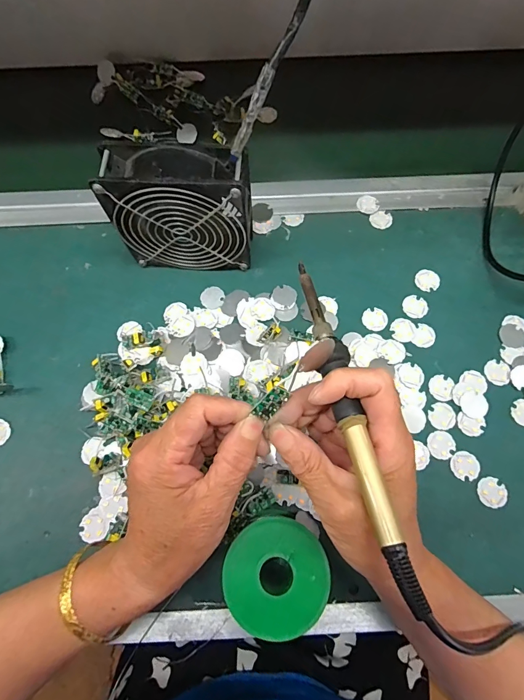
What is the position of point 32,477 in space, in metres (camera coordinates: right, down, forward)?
(-0.201, 0.112, 0.322)

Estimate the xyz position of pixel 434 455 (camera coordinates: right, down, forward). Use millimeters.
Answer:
(152, 93, 323)

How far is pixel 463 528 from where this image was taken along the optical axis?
0.306 metres

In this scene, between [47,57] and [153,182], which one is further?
[47,57]

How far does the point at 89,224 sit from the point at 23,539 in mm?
312

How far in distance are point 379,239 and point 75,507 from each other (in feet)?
1.271

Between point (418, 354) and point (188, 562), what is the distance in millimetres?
266

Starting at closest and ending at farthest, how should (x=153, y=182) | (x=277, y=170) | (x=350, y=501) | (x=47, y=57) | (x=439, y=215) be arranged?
(x=350, y=501) → (x=153, y=182) → (x=439, y=215) → (x=277, y=170) → (x=47, y=57)

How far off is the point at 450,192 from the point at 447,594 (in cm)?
38.3

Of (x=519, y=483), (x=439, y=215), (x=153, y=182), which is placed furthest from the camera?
(x=439, y=215)

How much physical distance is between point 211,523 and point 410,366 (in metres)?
0.234

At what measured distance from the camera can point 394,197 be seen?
404mm

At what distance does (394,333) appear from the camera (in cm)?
35.7

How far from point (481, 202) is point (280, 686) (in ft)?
1.779

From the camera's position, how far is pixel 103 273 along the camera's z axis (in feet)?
1.268

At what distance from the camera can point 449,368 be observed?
0.347 metres

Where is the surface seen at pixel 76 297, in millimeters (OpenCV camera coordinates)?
(-190, -54, 375)

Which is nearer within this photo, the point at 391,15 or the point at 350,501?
the point at 350,501

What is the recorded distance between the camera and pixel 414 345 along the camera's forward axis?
1.160 ft

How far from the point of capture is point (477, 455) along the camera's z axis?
323 mm

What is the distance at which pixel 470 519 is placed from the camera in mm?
308

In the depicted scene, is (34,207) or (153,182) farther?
(34,207)

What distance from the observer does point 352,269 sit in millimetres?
382
